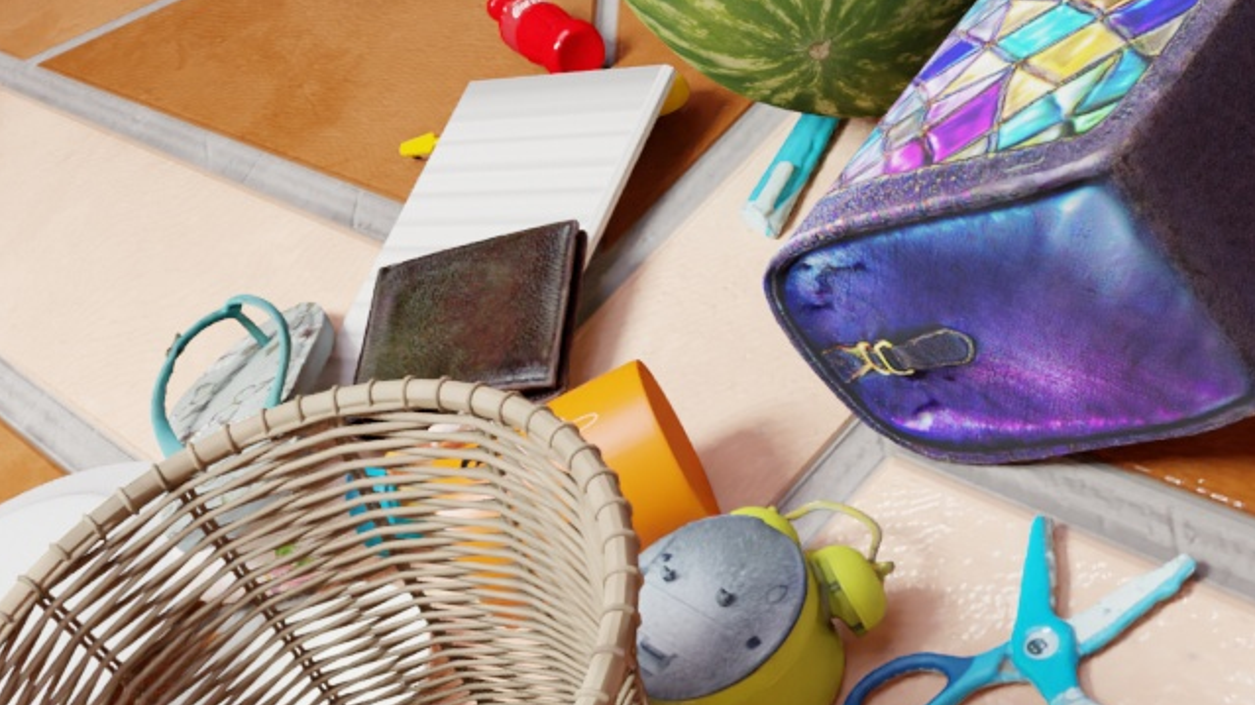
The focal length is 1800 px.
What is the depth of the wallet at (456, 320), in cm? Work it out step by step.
Edges: (369, 309), (573, 309)
Physical size ≈ 9.8 cm
Size in the image = 573 − 369 = 204 px
Depth = focal length × physical size / size in the image = 1800 × 9.8 / 204 = 86.5 cm
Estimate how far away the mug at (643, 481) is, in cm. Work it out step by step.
Edges: (458, 548), (683, 429)
Physical size ≈ 10.6 cm
Size in the image = √((683 − 458)² + (548 − 429)²) = 255 px
Depth = focal length × physical size / size in the image = 1800 × 10.6 / 255 = 74.8 cm
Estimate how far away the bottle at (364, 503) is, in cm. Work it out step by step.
Edges: (178, 536), (421, 522)
Physical size ≈ 11.1 cm
Size in the image = √((421 − 178)² + (536 − 522)²) = 243 px
Depth = focal length × physical size / size in the image = 1800 × 11.1 / 243 = 82.2 cm
